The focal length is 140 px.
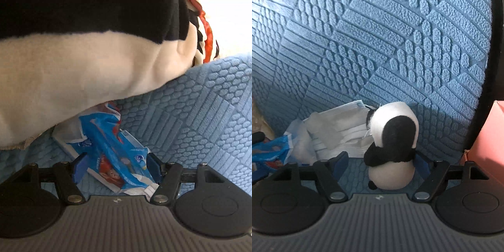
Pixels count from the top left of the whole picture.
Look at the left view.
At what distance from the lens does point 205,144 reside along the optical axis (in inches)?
7.87

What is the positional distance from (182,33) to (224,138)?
0.157 meters

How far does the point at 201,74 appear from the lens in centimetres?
16.1

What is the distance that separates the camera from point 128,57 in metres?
0.073

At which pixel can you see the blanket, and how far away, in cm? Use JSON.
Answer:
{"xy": [60, 77], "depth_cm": 4.7}

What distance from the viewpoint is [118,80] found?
0.086 metres

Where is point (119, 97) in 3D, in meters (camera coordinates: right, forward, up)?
(-0.006, 0.129, 0.026)

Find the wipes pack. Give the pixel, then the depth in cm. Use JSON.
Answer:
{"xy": [116, 152], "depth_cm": 16.5}

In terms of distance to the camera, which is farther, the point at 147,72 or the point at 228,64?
the point at 228,64

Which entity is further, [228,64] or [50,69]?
[228,64]

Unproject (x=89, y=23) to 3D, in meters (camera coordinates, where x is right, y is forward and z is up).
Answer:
(-0.012, 0.040, 0.035)

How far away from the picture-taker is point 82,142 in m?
0.158

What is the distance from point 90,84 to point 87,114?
0.075 m

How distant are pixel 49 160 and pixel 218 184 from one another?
170mm

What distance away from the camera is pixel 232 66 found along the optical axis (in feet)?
0.456

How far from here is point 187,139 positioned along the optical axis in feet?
0.686

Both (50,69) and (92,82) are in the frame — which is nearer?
(50,69)

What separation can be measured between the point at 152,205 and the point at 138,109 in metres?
0.168

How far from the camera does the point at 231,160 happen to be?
0.185 m
